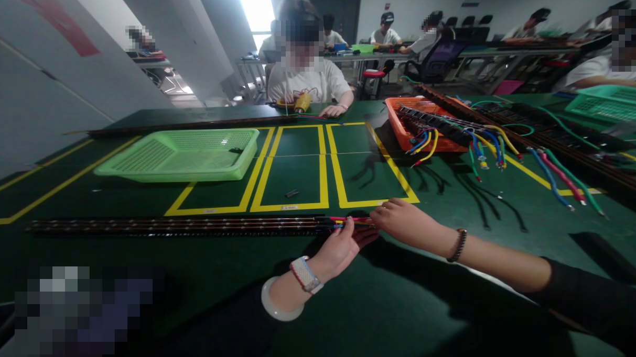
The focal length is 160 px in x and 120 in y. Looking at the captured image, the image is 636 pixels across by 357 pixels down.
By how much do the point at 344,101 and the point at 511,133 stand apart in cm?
65.8

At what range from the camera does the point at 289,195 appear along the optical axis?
0.431 m

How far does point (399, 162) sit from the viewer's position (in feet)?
1.684

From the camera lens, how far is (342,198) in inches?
16.59

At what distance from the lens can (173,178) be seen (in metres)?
0.489

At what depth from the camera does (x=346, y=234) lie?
0.298 m

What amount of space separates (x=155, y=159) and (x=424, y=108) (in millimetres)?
1083

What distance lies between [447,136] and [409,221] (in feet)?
1.070

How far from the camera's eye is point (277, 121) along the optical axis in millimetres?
750

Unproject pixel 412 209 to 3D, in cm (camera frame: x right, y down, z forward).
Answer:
(16.1, 6.9, 27.0)

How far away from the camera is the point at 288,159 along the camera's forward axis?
557mm

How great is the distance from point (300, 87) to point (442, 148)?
880mm

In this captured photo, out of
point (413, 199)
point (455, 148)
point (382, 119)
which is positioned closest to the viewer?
point (413, 199)

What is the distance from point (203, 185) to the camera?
0.484m

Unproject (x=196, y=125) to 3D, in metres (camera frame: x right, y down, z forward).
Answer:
(-0.536, -0.309, 0.756)

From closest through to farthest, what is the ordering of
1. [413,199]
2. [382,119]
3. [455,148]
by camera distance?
1. [413,199]
2. [455,148]
3. [382,119]

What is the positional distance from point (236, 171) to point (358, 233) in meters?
0.365

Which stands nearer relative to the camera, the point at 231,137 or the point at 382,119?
the point at 231,137

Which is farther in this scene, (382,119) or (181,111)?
(181,111)

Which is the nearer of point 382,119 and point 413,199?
point 413,199

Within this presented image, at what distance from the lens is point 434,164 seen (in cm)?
49.8

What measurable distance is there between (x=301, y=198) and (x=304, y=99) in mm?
705

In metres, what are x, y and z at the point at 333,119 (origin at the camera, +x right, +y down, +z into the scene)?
(0.072, -0.366, 0.764)
